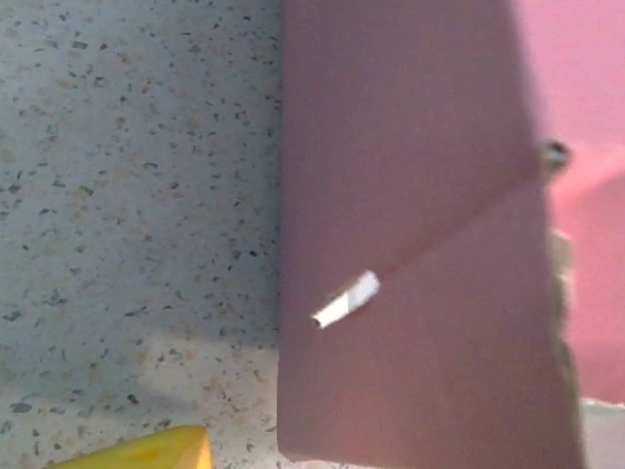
**Question:** What is the distance between the camera and the point at (x=106, y=36) (m)? Roughly is fine.
**Answer:** 0.20 meters

**Question:** How far does the camera sit from the point at (x=122, y=162) (m)? Roughly is fine.
**Answer:** 0.18 meters

**Question:** Estimate the distance from the camera to the point at (x=99, y=17). Measure in m. Roughly is fine.
**Answer:** 0.20 meters

